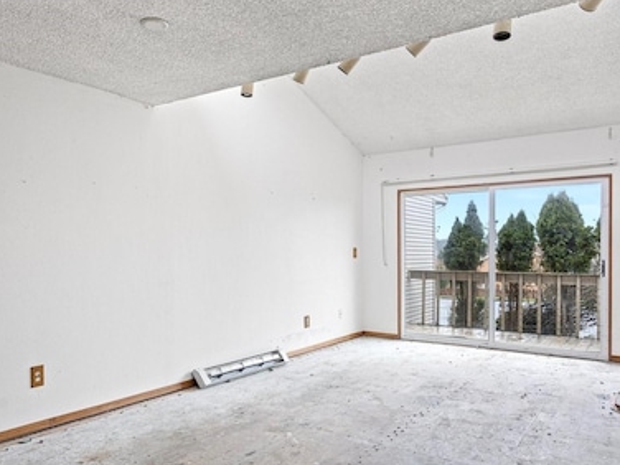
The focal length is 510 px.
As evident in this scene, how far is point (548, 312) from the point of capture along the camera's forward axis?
220 inches

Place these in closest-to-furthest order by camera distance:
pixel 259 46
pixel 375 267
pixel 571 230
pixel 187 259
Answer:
pixel 259 46, pixel 187 259, pixel 571 230, pixel 375 267

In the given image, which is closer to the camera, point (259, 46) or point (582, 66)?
point (259, 46)

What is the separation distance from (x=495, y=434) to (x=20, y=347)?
9.51 feet

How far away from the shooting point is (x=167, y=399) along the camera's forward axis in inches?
148

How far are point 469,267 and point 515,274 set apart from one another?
1.64 feet

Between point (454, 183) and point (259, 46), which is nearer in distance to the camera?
point (259, 46)

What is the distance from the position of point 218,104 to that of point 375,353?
297cm

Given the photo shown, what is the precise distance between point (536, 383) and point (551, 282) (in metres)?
1.60

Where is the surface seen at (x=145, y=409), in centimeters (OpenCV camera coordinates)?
(-116, 125, 351)

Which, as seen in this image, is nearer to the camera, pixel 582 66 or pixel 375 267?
pixel 582 66

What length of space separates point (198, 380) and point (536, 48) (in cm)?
379

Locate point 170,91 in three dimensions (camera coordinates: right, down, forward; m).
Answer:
(-0.96, -0.97, 3.53)

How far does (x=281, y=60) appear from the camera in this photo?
297cm

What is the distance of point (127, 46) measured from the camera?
9.09 feet

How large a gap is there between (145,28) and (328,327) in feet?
13.3

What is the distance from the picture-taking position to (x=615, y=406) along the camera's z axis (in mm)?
3586

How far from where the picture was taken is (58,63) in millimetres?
2998

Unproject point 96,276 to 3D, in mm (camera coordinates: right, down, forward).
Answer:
(-1469, 302, 3441)

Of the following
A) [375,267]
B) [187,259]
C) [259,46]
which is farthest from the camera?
[375,267]

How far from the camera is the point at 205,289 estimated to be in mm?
4303

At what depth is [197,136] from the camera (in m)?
4.29

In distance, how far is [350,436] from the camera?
3.05 meters
